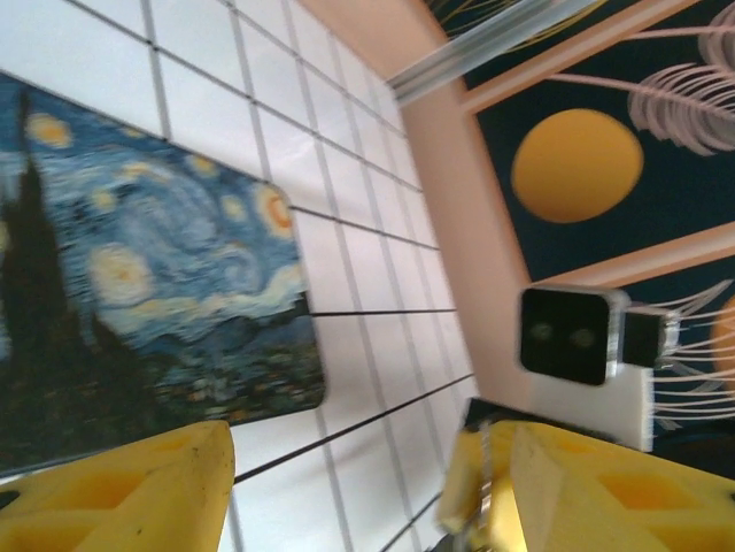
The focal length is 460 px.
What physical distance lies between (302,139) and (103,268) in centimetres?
33.9

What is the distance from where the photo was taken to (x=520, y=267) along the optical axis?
0.728 metres

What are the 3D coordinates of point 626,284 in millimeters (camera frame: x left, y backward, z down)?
(-381, -659, 9)

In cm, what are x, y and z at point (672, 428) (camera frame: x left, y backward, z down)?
(-42.5, -62.3, 20.7)

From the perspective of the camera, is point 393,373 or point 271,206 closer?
point 271,206

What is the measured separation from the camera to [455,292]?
0.740m

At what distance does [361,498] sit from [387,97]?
2.026ft

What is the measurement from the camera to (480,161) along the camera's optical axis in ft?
2.530

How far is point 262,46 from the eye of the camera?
45.4 centimetres

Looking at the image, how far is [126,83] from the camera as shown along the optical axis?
0.291m

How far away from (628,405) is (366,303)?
1.011ft

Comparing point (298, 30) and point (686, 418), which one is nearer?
point (298, 30)

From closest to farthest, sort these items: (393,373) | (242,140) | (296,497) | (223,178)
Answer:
(223,178) → (296,497) → (242,140) → (393,373)

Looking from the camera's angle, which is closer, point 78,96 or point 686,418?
point 78,96

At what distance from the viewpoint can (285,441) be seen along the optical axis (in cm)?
31.4

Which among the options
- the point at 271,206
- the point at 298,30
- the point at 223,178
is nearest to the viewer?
the point at 223,178

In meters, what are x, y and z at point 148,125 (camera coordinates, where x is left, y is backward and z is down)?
(0.142, -0.296, -0.100)

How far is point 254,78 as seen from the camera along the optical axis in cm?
42.3

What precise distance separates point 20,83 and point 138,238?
0.063 meters

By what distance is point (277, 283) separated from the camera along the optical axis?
0.776ft

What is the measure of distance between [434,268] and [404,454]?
315 mm

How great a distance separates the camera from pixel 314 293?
0.398 m

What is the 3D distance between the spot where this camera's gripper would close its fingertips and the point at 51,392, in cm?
9.9

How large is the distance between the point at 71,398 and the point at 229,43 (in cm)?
36.6

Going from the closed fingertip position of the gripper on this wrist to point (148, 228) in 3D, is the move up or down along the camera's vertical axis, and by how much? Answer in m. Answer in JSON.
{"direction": "up", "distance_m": 0.054}

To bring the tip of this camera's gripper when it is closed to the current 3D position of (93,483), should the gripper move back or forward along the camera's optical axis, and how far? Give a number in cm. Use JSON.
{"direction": "back", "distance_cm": 2.3}

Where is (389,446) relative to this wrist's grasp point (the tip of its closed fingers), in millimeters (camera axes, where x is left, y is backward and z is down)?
(-22, -334, 124)
